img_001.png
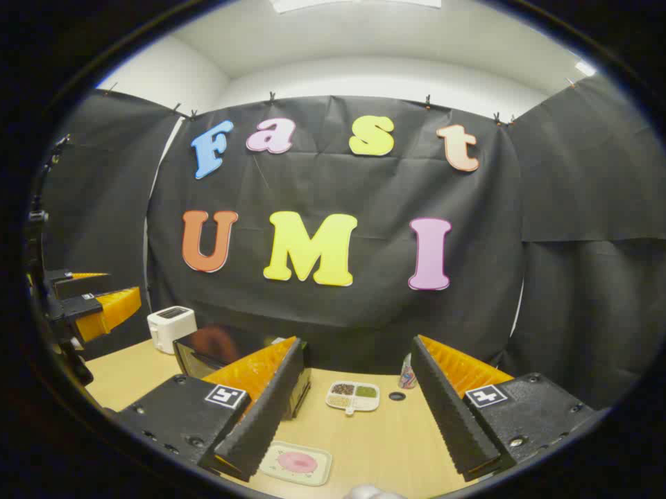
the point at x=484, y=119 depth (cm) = 76.2
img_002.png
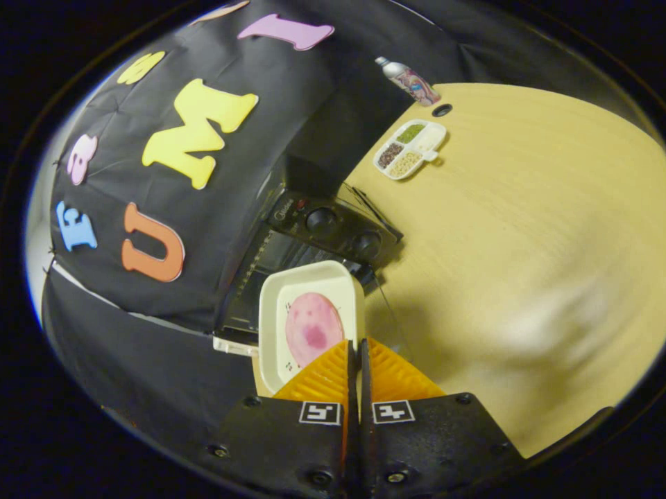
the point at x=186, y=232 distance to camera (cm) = 62.8
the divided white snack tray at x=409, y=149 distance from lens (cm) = 36.8
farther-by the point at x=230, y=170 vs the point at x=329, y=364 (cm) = 45.9
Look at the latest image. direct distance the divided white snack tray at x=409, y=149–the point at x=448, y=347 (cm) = 38.3
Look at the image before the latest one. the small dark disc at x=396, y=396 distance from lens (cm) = 53.3
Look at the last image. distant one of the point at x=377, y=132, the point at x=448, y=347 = point at x=377, y=132
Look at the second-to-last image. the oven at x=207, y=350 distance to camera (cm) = 46.8
